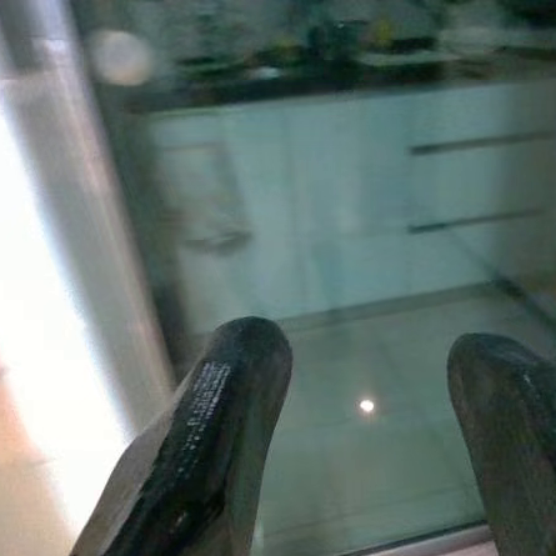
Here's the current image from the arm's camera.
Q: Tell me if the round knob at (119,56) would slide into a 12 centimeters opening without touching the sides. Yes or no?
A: yes
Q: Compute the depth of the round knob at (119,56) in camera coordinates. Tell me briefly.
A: The range from the camera to the round knob at (119,56) is 445 millimeters.
